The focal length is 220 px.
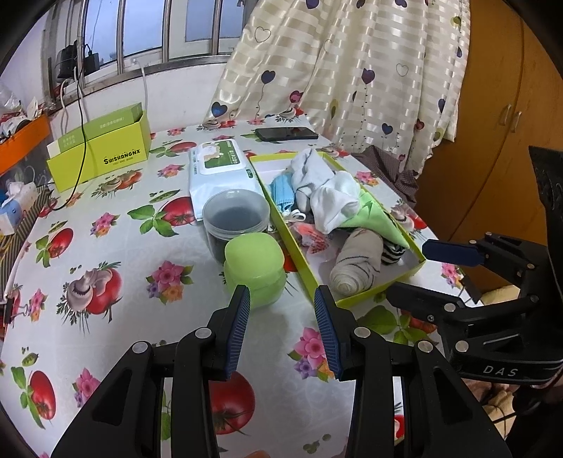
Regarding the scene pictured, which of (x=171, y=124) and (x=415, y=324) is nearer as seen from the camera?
(x=415, y=324)

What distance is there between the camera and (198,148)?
0.981 ft

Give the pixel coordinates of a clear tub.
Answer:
(236,218)

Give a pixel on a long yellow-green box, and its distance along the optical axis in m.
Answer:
[306, 271], 0.218 m

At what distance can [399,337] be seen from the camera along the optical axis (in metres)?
0.190

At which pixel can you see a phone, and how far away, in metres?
(286, 133), 0.532 metres

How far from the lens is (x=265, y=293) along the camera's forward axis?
18.3cm

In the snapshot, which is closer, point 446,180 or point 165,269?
point 165,269

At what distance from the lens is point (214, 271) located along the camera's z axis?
0.765 feet

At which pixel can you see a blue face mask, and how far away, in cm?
[282, 190], 28.4 cm

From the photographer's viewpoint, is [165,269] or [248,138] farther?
[248,138]

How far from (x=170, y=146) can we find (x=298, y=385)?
0.550m

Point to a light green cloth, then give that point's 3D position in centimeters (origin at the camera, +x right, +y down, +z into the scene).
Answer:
[378,220], at (11.6, -1.9, 23.5)

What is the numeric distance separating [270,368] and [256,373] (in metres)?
0.013

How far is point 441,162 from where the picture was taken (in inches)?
29.62

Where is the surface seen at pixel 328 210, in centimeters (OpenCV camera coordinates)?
(5.1, -2.8, 22.1)

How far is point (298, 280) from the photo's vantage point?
236mm

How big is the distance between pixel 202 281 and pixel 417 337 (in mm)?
252

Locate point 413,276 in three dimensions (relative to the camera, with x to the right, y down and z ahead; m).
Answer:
(0.180, 0.053, 0.249)

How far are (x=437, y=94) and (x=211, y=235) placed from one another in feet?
3.129

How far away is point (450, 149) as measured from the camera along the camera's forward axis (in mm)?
687

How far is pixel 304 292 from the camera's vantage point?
22.6 cm

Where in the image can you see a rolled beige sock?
(357, 262)
